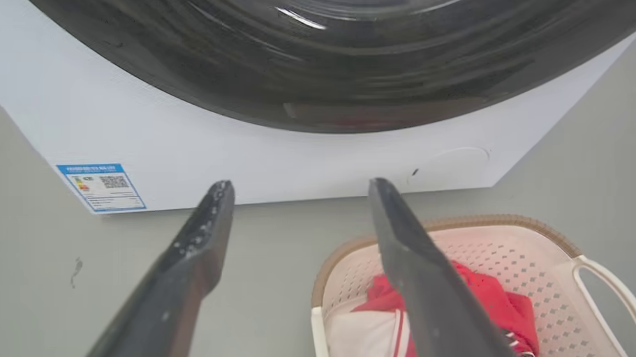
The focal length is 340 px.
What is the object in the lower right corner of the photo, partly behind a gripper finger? A light-colored laundry basket
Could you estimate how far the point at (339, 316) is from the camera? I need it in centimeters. Around 41.5 centimeters.
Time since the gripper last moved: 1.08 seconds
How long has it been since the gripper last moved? It has been 1.08 seconds since the gripper last moved.
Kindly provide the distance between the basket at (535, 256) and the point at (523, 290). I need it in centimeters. Around 5.6 centimeters.
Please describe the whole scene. A white machine with a large, dark, glossy round door fills the top of the view, with a blue and white label near its lower left corner. Below it, on a plain grey surface, a pale basket with small holes holds red and white cloth. Two dark gripper fingers reach in from the bottom.
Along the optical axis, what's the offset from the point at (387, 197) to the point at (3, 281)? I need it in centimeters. Around 35.0 centimeters.
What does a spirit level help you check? A spirit level helps you check whether a surface is perfectly horizontal or vertical.
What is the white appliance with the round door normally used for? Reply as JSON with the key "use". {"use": "washing or drying clothes"}
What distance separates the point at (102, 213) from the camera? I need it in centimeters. Around 48.4 centimeters.
